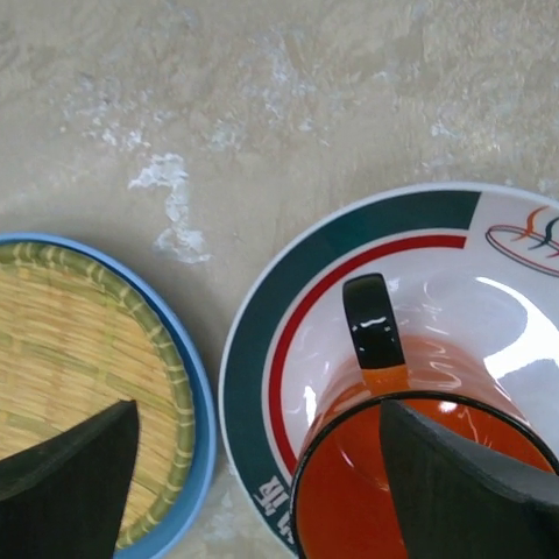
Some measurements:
Q: For someone facing the lens head-on, which arm, right or left, would have to reach across their body to touch the yellow woven plate near (36, 342)?
A: left
Q: To slide the yellow woven plate near (36, 342) away from the centre of the photo, which side of it should you push on, left or right?
A: right
